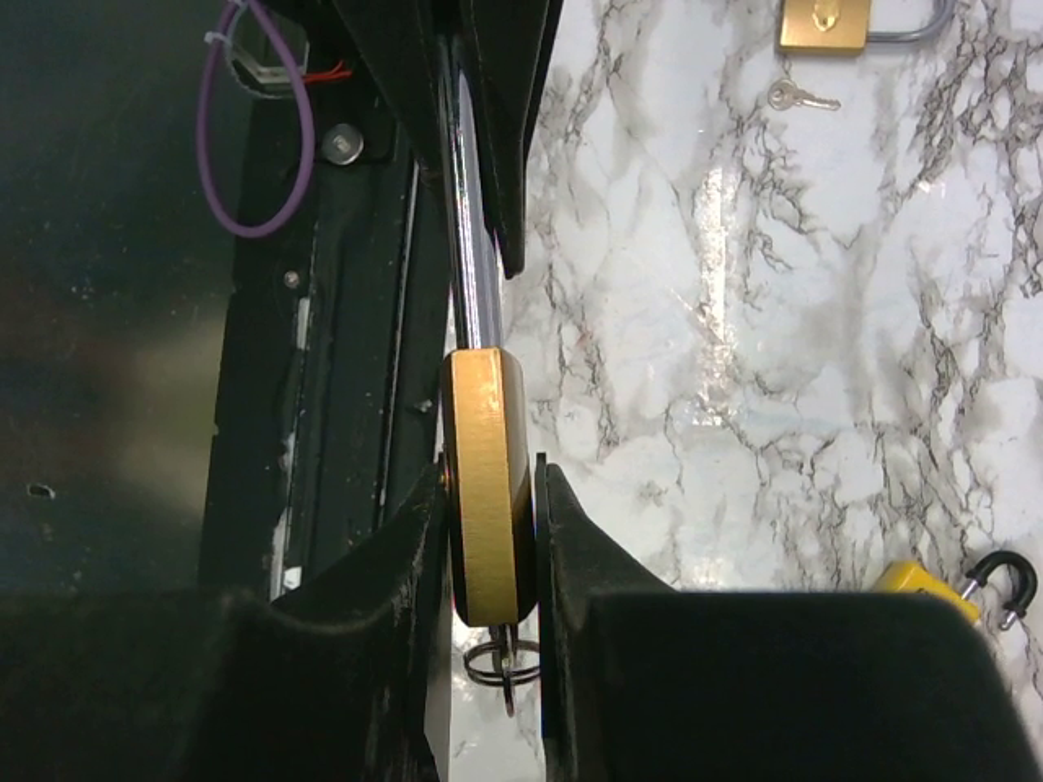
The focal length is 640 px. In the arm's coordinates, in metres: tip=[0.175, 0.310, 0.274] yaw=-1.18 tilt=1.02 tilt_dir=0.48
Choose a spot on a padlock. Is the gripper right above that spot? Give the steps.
Padlock: at (903, 577)
Where the gripper would land: (577, 481)
Error right in the picture ≈ 0.180 m
Error up in the picture ≈ -0.055 m
Picture right, in the arm's axes = (cos(yaw), sin(yaw)) = (cos(-1.18), sin(-1.18)) = (0.381, -0.925)
Picture up, in the arm's axes = (-sin(yaw), cos(yaw)) = (0.925, 0.381)
Move = error right * picture right + error up * picture up = 0.180 * (0.381, -0.925) + (-0.055) * (0.925, 0.381) = (0.018, -0.187) m
Goal = tip + move = (0.175, 0.310) + (0.018, -0.187) = (0.193, 0.123) m
Length of the move = sqrt(0.018^2 + (-0.187)^2) = 0.188 m
Lined up (within 0.02 m)? 0.188 >= 0.02, so no
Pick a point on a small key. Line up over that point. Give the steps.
Small key: at (784, 96)
Where the gripper would land: (577, 481)
Error right in the picture ≈ 0.140 m
Error up in the picture ≈ 0.242 m
Picture right, in the arm's axes = (cos(yaw), sin(yaw)) = (cos(-1.18), sin(-1.18)) = (0.381, -0.925)
Picture up, in the arm's axes = (-sin(yaw), cos(yaw)) = (0.925, 0.381)
Move = error right * picture right + error up * picture up = 0.140 * (0.381, -0.925) + 0.242 * (0.925, 0.381) = (0.277, -0.037) m
Goal = tip + move = (0.175, 0.310) + (0.277, -0.037) = (0.452, 0.273) m
Length of the move = sqrt(0.277^2 + (-0.037)^2) = 0.279 m
Lined up to begin with (within 0.02 m)? 0.279 >= 0.02, so no
